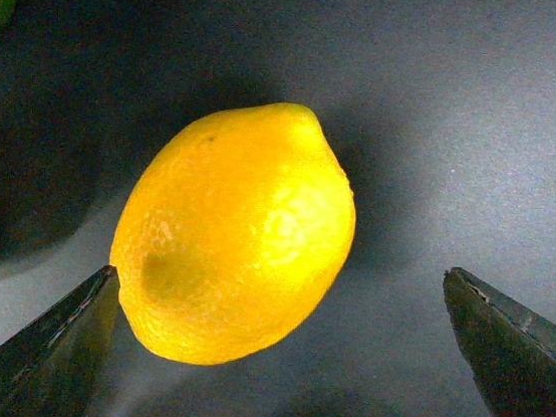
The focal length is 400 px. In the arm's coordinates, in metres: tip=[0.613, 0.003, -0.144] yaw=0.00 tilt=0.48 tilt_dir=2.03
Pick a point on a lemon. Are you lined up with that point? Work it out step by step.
Lemon: pixel (233, 235)
Spot straight below the gripper: (277, 282)
Error right in the image ≈ -0.009 m
Error up in the image ≈ 0.013 m
Image right, in the arm's axes = (cos(yaw), sin(yaw)) = (cos(0.00), sin(0.00)) = (1.000, 0.000)
Image up, in the arm's axes = (-sin(yaw), cos(yaw)) = (0.000, 1.000)
Move = error right · image right + error up · image up = -0.009 · (1.000, 0.000) + 0.013 · (0.000, 1.000) = (-0.009, 0.013) m
New position = tip + move = (0.613, 0.003) + (-0.009, 0.013) = (0.604, 0.016) m
Length of the move = √((-0.009)² + 0.013²) = 0.016 m
Lined up (within 0.02 m)? 0.016 < 0.02, so yes
